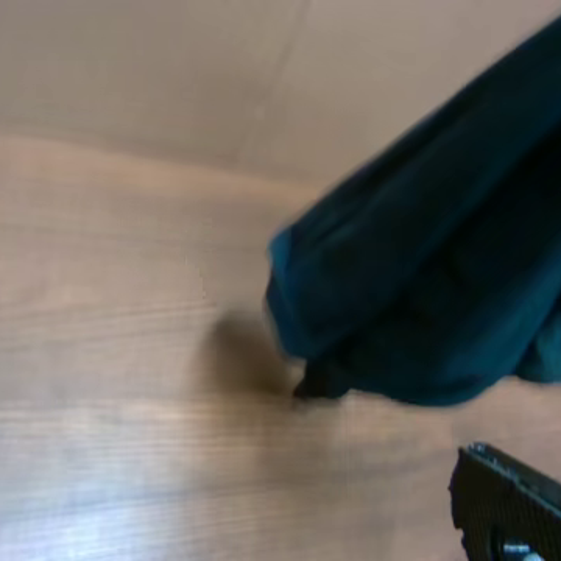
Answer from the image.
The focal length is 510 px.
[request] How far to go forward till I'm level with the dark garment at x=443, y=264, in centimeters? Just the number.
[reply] 19.0
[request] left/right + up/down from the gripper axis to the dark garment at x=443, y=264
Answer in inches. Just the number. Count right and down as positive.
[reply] 5.0, 1.8
